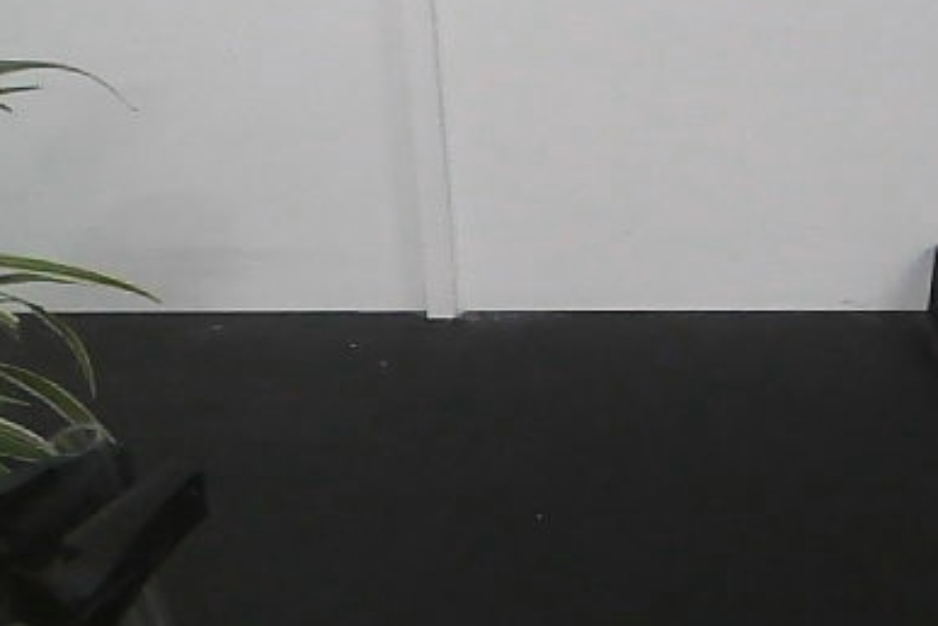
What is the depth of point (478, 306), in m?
1.07
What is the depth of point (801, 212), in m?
1.03
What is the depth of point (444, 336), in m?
1.03
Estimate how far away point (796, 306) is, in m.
1.06
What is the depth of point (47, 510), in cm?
37.6
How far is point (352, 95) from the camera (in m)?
0.98
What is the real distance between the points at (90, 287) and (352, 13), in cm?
37.0
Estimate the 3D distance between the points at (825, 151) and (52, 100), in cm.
64.8
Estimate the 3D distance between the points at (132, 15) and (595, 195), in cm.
40.4
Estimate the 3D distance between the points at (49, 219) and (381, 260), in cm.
29.1
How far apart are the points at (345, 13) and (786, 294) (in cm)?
44.5
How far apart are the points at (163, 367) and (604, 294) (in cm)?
37.8
